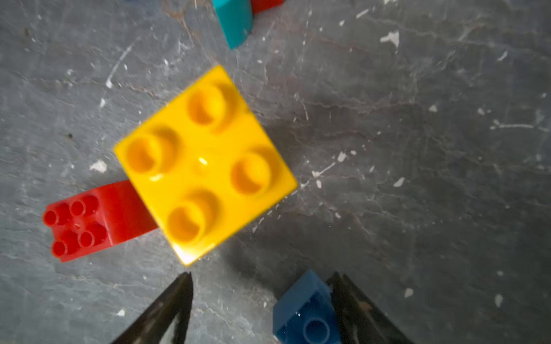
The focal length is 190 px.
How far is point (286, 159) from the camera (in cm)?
11.8
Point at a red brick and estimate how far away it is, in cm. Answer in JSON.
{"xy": [89, 223], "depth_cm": 10.6}
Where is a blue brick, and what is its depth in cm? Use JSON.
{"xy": [301, 312], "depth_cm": 9.5}
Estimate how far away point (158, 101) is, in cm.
12.2
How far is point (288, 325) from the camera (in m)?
0.095
